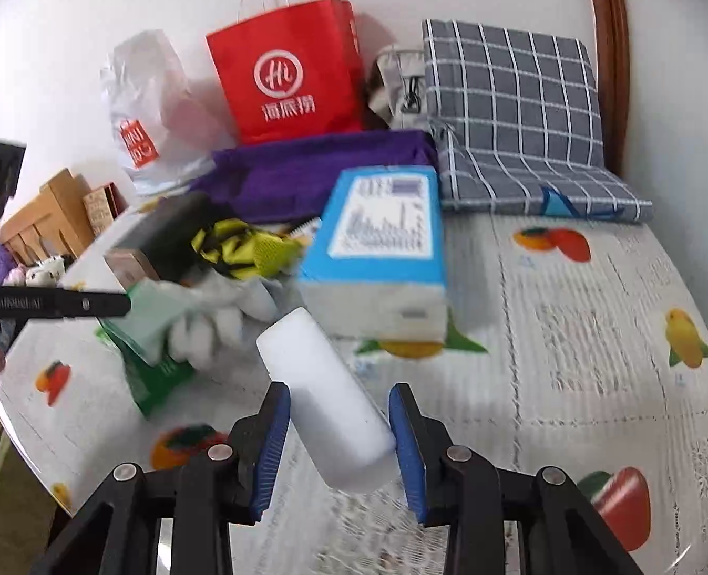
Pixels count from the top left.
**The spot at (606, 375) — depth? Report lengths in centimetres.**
16.5cm

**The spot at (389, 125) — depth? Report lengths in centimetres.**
51.3cm

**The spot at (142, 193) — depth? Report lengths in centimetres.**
57.5cm

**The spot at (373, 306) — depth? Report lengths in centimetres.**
19.6cm

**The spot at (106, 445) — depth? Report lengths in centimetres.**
17.6cm

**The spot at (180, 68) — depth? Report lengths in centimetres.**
42.8cm

